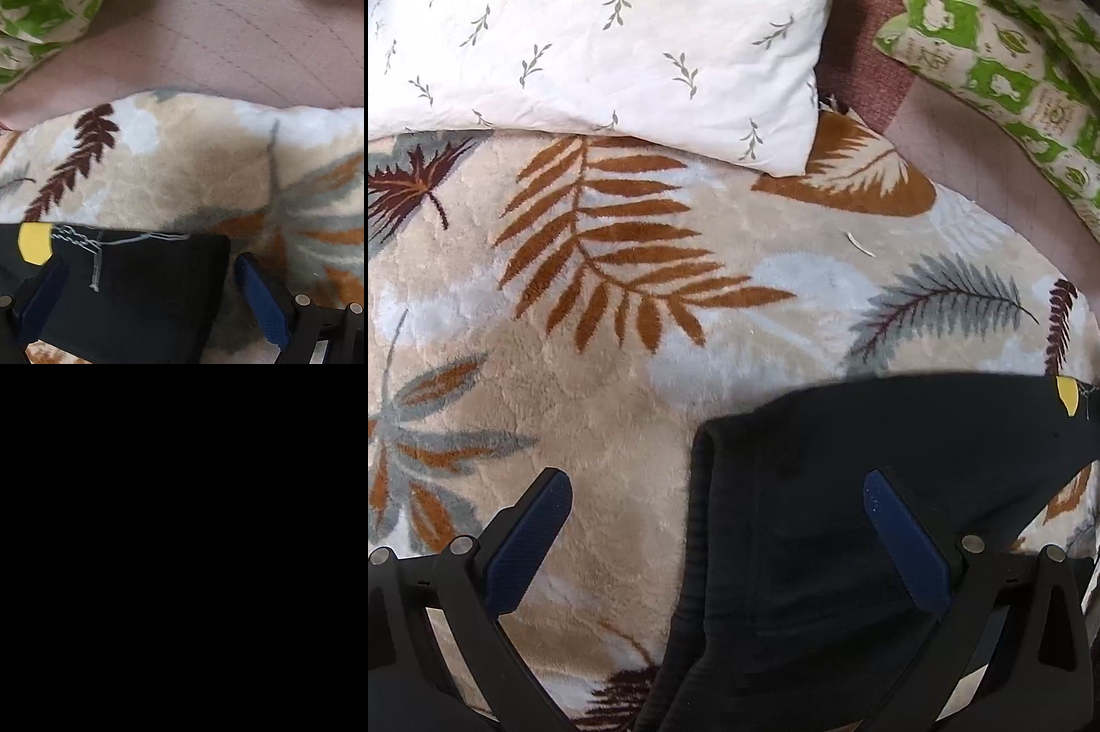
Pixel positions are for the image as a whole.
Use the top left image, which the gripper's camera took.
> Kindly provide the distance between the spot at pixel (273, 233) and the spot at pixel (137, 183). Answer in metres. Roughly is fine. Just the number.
0.10
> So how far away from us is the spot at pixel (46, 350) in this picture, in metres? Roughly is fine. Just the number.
0.12
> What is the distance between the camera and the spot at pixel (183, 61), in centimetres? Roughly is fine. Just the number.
14
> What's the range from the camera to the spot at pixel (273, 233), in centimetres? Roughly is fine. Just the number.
11
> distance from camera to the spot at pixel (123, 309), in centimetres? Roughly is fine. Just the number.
11
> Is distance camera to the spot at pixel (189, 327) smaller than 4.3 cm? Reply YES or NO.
NO.
